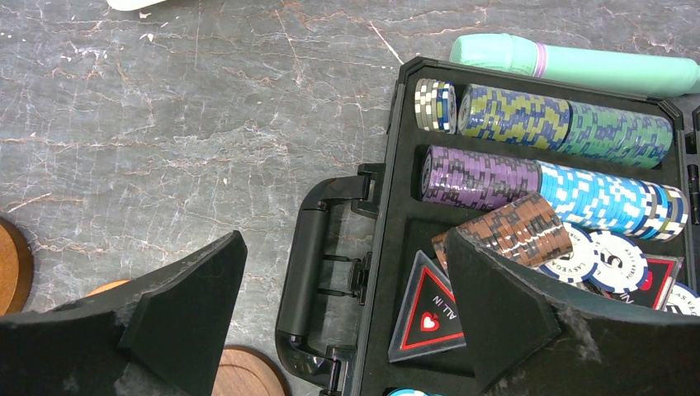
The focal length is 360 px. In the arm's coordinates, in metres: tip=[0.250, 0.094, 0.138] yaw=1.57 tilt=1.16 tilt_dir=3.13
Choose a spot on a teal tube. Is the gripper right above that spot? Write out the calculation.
Teal tube: pixel (647, 74)
Where the gripper would land: (342, 265)
Error right in the image ≈ 0.251 m
Error up in the image ≈ 0.153 m
Image right, in the arm's axes = (cos(yaw), sin(yaw)) = (cos(1.57), sin(1.57)) = (0.001, 1.000)
Image up, in the arm's axes = (-sin(yaw), cos(yaw)) = (-1.000, 0.001)
Move = error right × image right + error up × image up = 0.251 × (0.001, 1.000) + 0.153 × (-1.000, 0.001) = (-0.153, 0.251) m
Goal = tip + move = (0.250, 0.094) + (-0.153, 0.251) = (0.097, 0.345) m
Distance to move = √((-0.153)² + 0.251²) = 0.294 m
Lined up (within 0.02 m)? 0.294 ≥ 0.02, so no
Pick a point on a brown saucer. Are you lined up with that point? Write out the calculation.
Brown saucer: pixel (16, 253)
Where the gripper would land: (342, 265)
Error right in the image ≈ -0.241 m
Error up in the image ≈ 0.007 m
Image right, in the arm's axes = (cos(yaw), sin(yaw)) = (cos(1.57), sin(1.57)) = (0.001, 1.000)
Image up, in the arm's axes = (-sin(yaw), cos(yaw)) = (-1.000, 0.001)
Move = error right × image right + error up × image up = -0.241 × (0.001, 1.000) + 0.007 × (-1.000, 0.001) = (-0.007, -0.241) m
Goal = tip + move = (0.250, 0.094) + (-0.007, -0.241) = (0.243, -0.147) m
Distance to move = √((-0.007)² + (-0.241)²) = 0.241 m
Lined up (within 0.02 m)? 0.241 ≥ 0.02, so no
